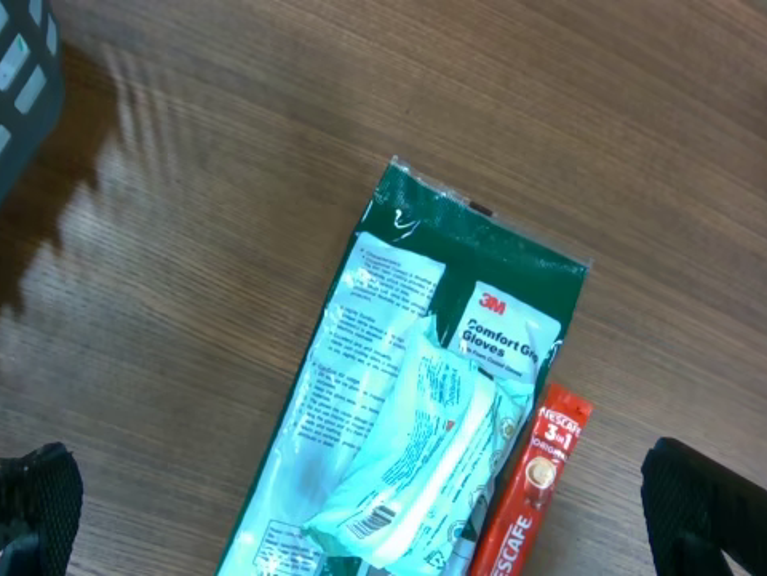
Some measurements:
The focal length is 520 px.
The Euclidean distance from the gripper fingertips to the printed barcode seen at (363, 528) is 16.5 centimetres.
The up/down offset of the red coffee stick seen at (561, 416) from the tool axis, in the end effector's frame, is 12.8 centimetres down.
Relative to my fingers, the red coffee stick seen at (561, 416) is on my right.
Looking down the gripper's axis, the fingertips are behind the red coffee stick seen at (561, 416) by 16.8 centimetres.
